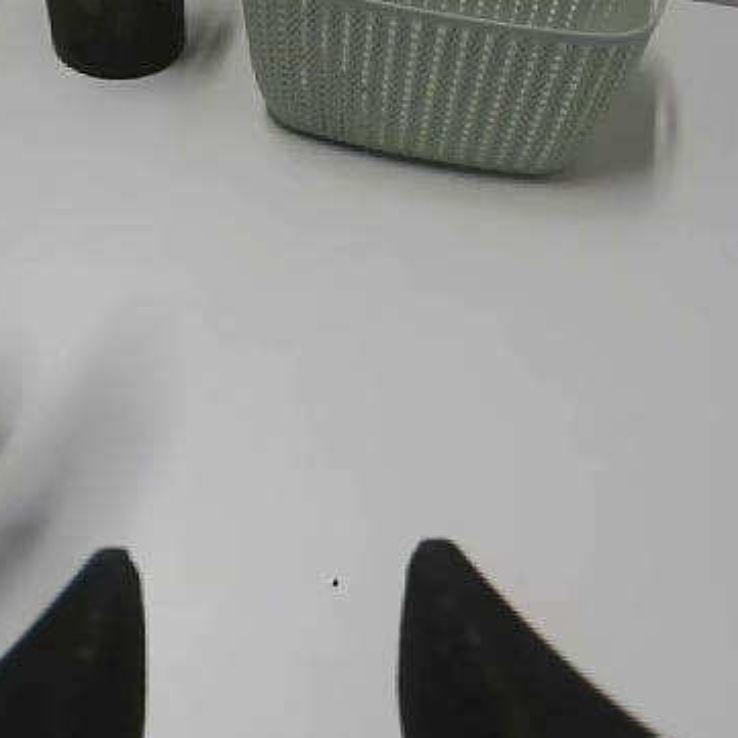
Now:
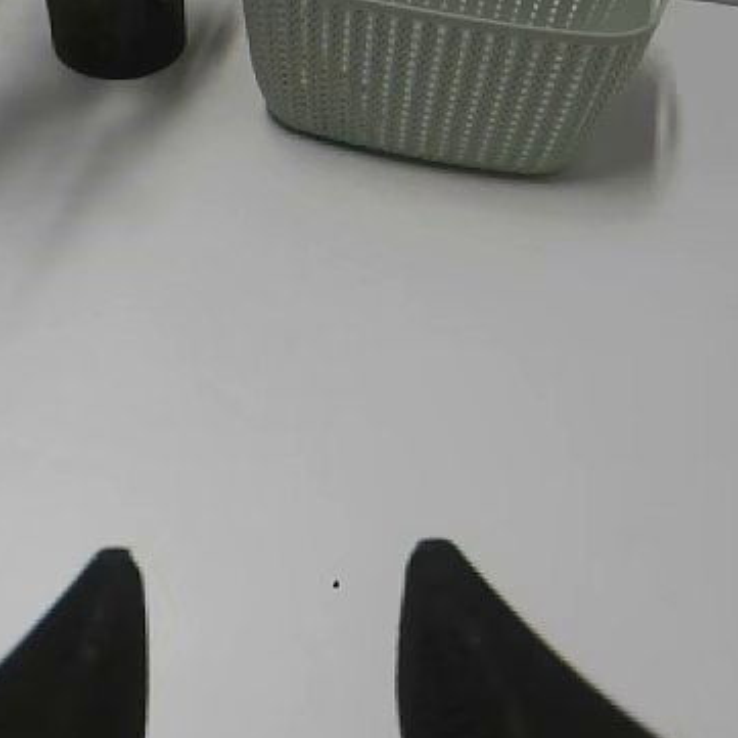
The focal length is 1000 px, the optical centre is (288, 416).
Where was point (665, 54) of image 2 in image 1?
[664, 54]
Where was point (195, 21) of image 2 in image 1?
[195, 20]
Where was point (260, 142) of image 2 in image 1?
[260, 140]
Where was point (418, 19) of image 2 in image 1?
[417, 19]
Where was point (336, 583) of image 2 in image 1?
[335, 582]
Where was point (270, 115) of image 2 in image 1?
[270, 115]
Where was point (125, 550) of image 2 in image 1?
[124, 550]
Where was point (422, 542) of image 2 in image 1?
[423, 543]
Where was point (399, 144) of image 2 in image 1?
[399, 144]
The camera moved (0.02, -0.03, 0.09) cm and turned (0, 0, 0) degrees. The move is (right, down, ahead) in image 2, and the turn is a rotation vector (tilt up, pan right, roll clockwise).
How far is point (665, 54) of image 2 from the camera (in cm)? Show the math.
Match in image 1: (664, 54)
Lens distortion: small
Corrected for the turn = (664, 54) rotated by (0, 0, 0) degrees = (664, 54)
Parallax in x = 664 - 665 = -1 px, too small to triangulate
Estimated depth: about 57.9 cm
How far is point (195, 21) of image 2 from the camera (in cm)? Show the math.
Match in image 1: (195, 20)
Lens distortion: small
Corrected for the turn = (195, 20) rotated by (0, 0, 0) degrees = (195, 20)
Parallax in y = 20 - 21 = -1 px, too small to triangulate
Estimated depth: about 58.5 cm
